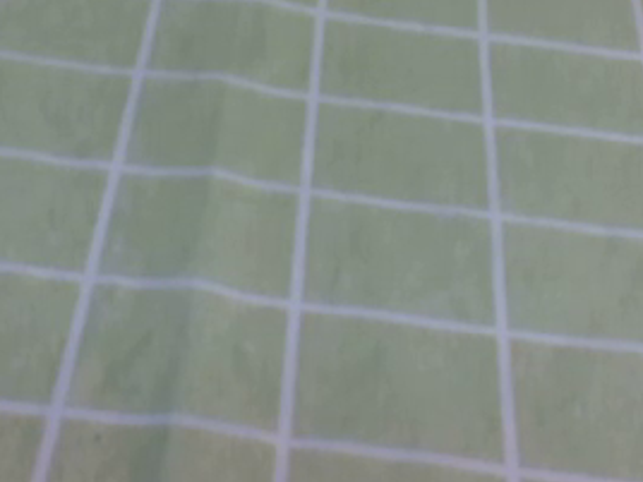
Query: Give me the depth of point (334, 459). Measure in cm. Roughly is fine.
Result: About 31 centimetres.
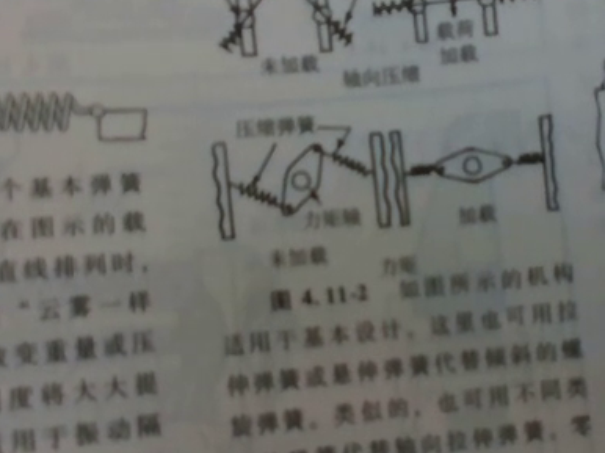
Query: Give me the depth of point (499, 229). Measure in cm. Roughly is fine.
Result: About 13 centimetres.
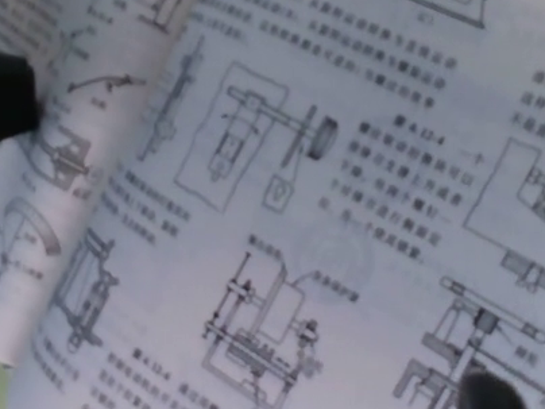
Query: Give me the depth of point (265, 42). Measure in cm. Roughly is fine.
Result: About 23 centimetres.
